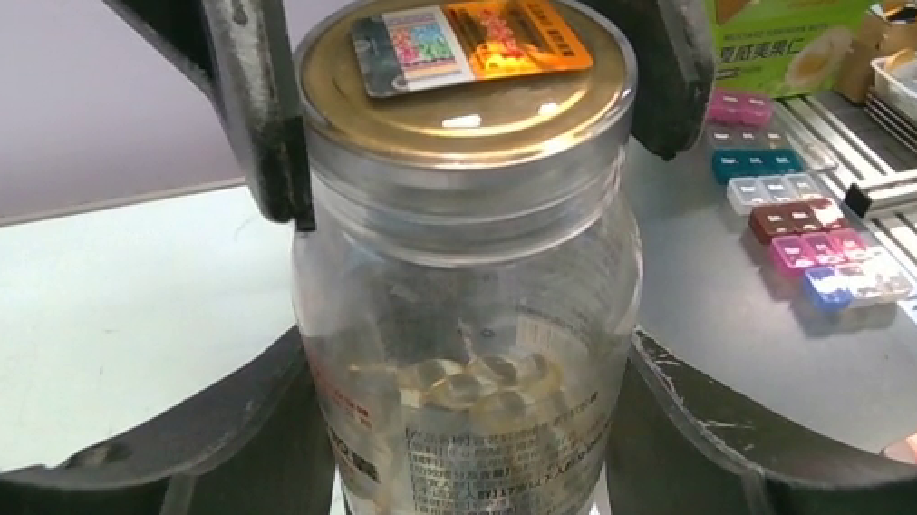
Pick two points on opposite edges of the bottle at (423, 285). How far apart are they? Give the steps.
Physical span ≈ 5.5 cm
Edges: (294, 285), (638, 285)
Apparent span = 638 - 294 = 344 px
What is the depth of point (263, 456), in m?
0.09
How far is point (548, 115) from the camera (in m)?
0.09
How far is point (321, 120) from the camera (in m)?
0.09
